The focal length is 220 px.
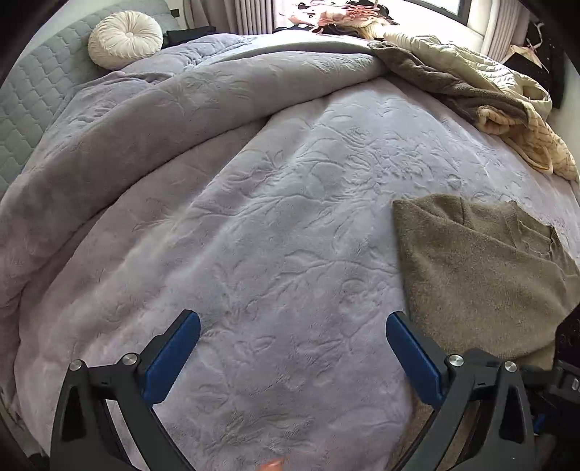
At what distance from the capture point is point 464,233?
0.18 meters

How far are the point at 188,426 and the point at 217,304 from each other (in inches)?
4.30

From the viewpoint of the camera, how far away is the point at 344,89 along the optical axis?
0.34 meters

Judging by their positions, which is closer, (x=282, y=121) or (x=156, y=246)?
(x=156, y=246)

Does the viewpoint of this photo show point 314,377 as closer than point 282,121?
Yes

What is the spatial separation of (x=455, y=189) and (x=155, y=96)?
0.38 meters

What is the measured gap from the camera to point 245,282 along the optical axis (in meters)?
0.17

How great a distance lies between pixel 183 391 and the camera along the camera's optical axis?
13.4 cm

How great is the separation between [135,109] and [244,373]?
0.946 feet

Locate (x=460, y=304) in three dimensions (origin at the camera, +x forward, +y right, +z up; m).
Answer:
(0.154, 0.152, -0.051)

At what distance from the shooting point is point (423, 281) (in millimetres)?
165

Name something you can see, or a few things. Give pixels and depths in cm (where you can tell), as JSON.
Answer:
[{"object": "quilted headboard", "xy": [33, 101]}, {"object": "lilac embossed blanket", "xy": [272, 217], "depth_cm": 20.0}, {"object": "rolled grey duvet", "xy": [145, 120], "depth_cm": 18.2}, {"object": "olive-brown knitted sweater", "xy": [482, 275], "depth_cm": 16.3}, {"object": "round cream cushion", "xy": [125, 38]}]

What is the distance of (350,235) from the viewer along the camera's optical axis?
0.630 ft

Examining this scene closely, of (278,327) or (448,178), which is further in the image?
(448,178)

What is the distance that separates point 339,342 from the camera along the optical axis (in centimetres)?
15.3

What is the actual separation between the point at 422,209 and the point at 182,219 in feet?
0.78

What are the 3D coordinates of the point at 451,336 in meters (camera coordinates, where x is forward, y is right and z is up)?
(0.142, 0.135, -0.075)

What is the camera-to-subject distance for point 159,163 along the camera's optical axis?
0.733 feet
